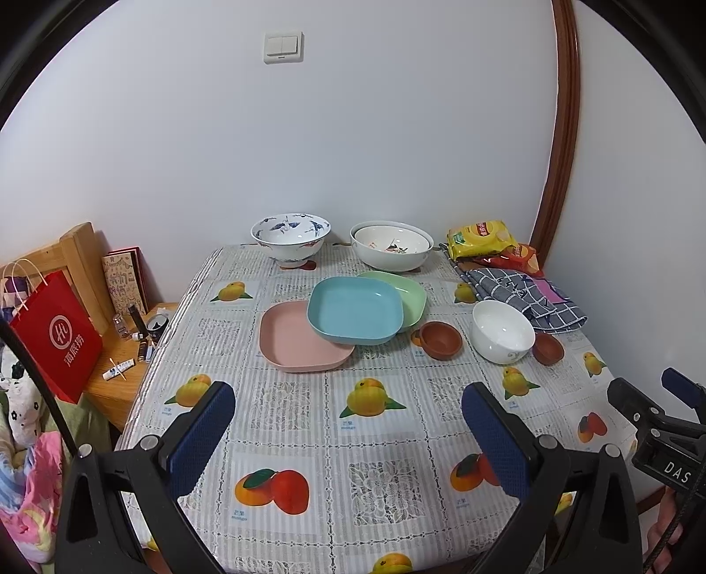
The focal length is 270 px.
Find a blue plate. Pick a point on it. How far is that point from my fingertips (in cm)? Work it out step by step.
Where the fingertips would meet: pixel (348, 377), depth ≈ 13.1 cm
Blue plate: pixel (349, 309), depth ≈ 43.3 cm
Forward = object depth - fingertip depth = 43.3 - 13.1 = 30.2 cm
Right of the fingertips ≈ 0.0 cm
Down from the fingertips ≈ -3.1 cm
Distance = √(forward² + right² + down²) = √(30.2² + 0.0² + (-3.1)²) = 30.4 cm
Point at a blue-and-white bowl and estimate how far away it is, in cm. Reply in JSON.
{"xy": [295, 228], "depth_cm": 64.5}
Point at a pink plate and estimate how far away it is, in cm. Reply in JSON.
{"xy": [290, 343], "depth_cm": 40.7}
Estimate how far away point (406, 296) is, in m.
0.511
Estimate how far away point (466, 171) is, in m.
0.612
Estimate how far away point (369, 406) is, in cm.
33.3
